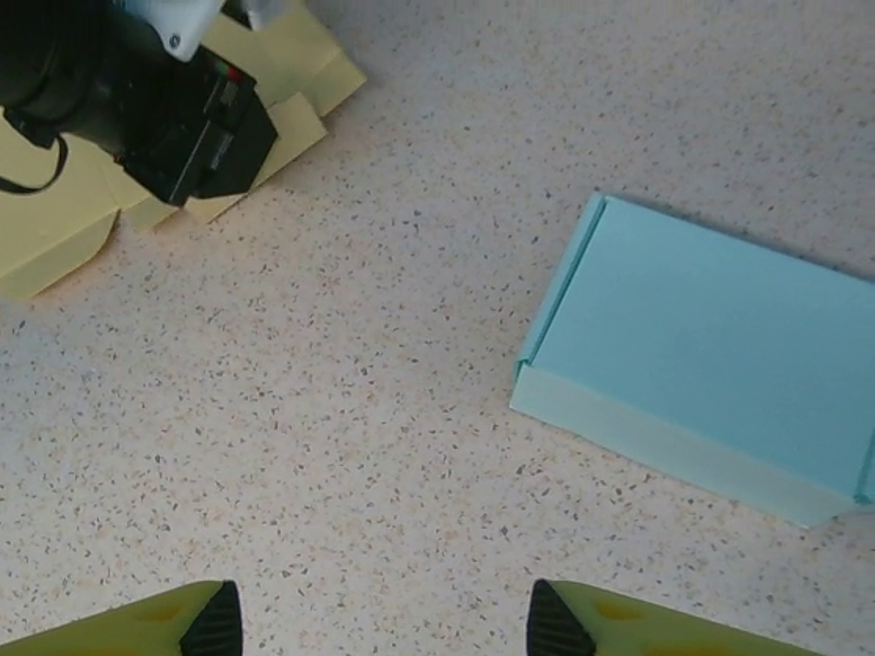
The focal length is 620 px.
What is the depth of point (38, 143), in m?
0.257
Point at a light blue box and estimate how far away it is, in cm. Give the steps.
Location: (706, 353)
Edges: (679, 475), (763, 249)
Span in the image = √((763 − 679)² + (475 − 249)²) = 241 px
Real span ≈ 11.4 cm
Distance = focal length × real span / span in the image = 620 × 11.4 / 241 = 29.3 cm
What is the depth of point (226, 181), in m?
0.321
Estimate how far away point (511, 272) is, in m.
0.349
